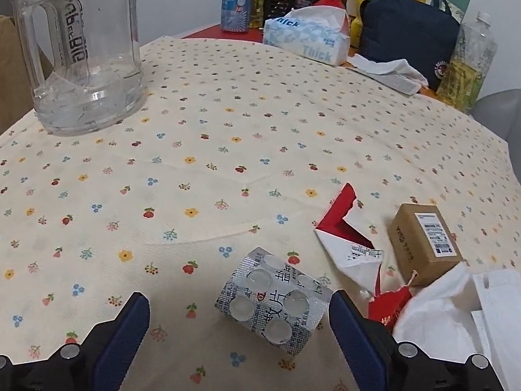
The breadth of the silver blister pack at (274,301) is about 4.3 centimetres.
Between the flowered tablecloth at (170,185) and the navy bag at (410,32), the one closer to the camera is the flowered tablecloth.
When the small brown box at (423,244) and the torn red-and-white wrapper at (346,235) are compared by camera distance, the farther is the torn red-and-white wrapper.
Seen from the camera, the tissue box at (306,37) lies at a depth of 37.0 centimetres.
